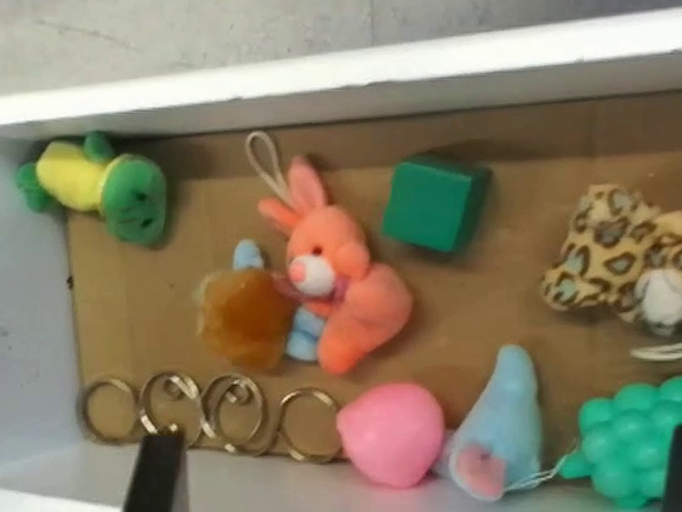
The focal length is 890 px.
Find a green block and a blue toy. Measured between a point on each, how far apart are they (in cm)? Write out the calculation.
Green block: at (433, 204), depth ≈ 33.8 cm
Blue toy: at (501, 416), depth ≈ 34.5 cm
Gap across the image ≈ 8.6 cm
Depth gap = 34.5 - 33.8 = 0.7 cm
Distance = √(gap across the image² + depth gap²) = √(8.6² + 0.7²) = 8.6 cm
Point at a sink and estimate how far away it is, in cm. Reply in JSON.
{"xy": [403, 68], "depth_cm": 28.7}
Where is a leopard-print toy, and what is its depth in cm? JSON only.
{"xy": [643, 259], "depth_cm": 31.1}
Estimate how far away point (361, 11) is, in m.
0.875
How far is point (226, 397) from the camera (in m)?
0.431
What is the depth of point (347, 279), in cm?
35.9
